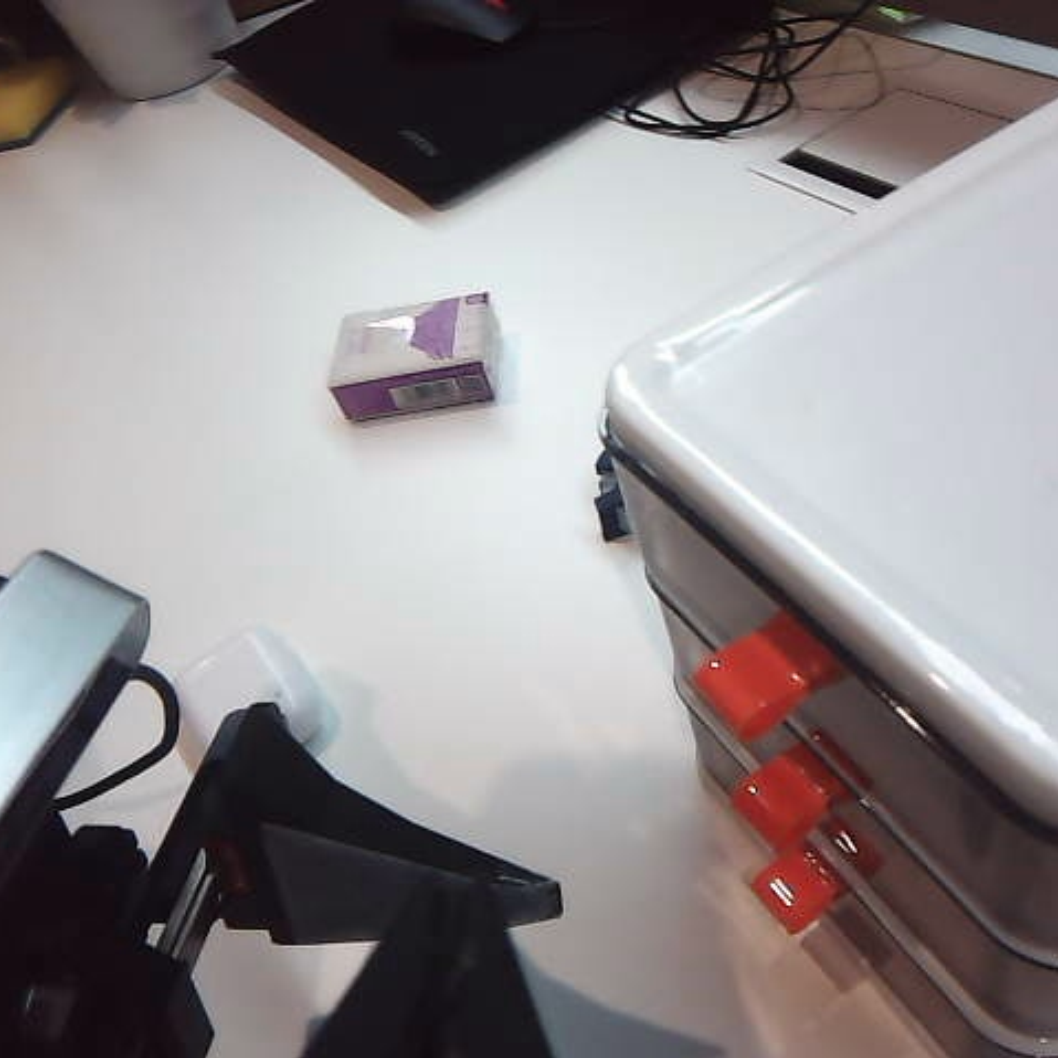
Lengthwise, the purple-and-white box comes in at around 8.0 centimetres.
The depth of the purple-and-white box is 46.3 centimetres.
